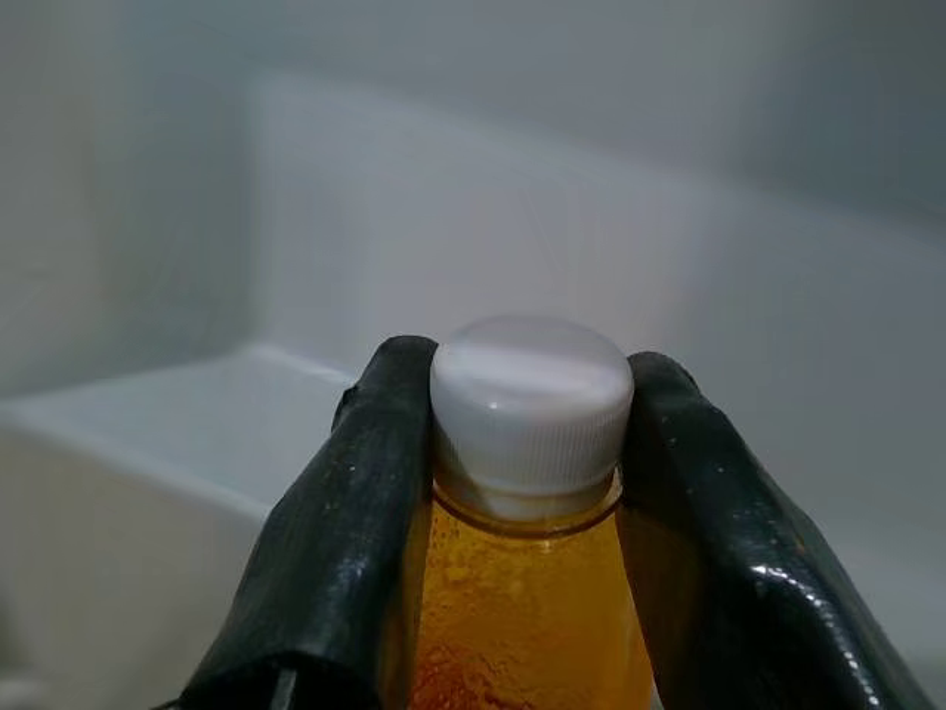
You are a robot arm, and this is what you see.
Q1. If the fingers spread to 40 millimeters, is the white cap at (529, 391) too wide for them?
Options: Yes | No
A1. No

Q2. The white cap at (529, 391) stays where it is. Does the bottle at (529, 627) need to move up or down in the image to get there?
Options: down | up
A2. up

